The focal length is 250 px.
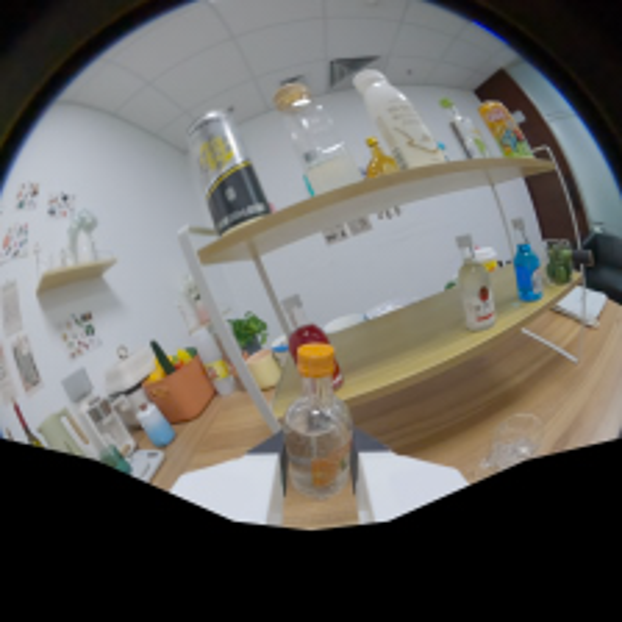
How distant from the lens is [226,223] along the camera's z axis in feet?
0.61

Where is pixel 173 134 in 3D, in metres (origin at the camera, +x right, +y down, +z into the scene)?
(-1.210, -1.570, 1.402)

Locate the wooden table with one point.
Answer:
[459, 404]

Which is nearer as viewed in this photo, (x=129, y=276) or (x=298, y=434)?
(x=298, y=434)

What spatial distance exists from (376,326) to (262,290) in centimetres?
181.4

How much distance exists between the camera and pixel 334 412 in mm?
102

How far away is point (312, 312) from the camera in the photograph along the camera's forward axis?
2.11m

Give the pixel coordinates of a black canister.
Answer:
(229, 173)

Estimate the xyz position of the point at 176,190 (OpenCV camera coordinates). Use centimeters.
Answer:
(-109.8, -99.9, 156.4)

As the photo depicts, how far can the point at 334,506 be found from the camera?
9.20 inches

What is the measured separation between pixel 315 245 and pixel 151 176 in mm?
1446

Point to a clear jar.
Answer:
(306, 123)

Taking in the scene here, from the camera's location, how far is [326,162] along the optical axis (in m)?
0.18

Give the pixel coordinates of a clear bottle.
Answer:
[317,434]

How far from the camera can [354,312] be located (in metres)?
2.09

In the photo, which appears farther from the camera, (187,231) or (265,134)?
(265,134)

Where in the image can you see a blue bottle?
(528, 270)

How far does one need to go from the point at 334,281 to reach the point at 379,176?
1.89 metres

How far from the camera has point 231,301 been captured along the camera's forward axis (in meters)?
2.08

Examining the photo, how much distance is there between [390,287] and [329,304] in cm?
55.3

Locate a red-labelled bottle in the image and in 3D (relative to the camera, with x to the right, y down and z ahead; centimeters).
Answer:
(478, 295), at (16.5, -1.7, 19.6)

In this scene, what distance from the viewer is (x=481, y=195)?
5.734ft

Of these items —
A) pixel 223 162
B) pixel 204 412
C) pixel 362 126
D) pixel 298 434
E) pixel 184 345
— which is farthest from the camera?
pixel 362 126
